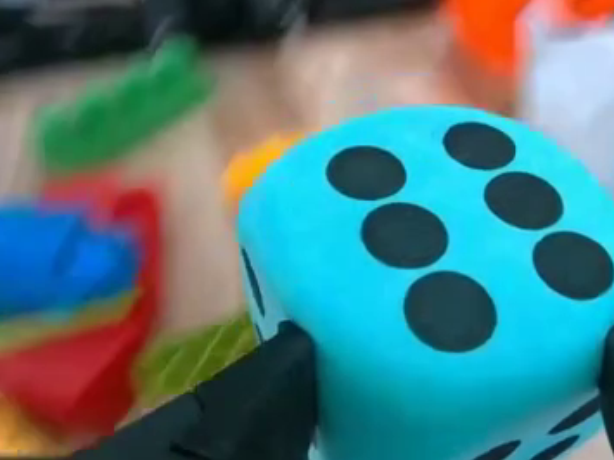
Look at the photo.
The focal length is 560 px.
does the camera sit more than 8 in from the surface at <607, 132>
Yes
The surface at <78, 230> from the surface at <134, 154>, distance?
159 mm
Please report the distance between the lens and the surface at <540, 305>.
93 mm
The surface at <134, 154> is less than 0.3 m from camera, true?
No
